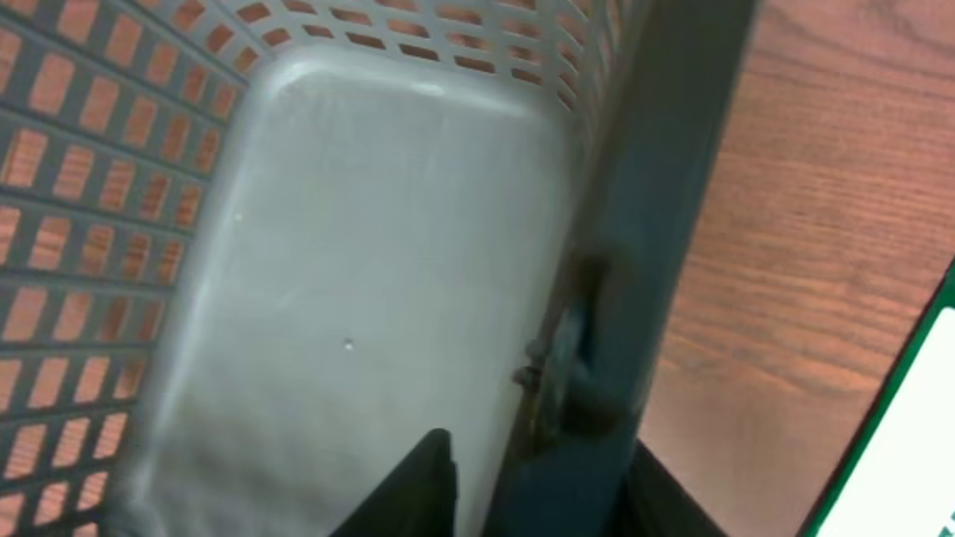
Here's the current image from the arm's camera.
<question>What move in the gripper's own frame would carry the fingertips to the green pack at (940, 494)?</question>
<answer>24.1 cm right, 18.1 cm down, 14.9 cm forward</answer>
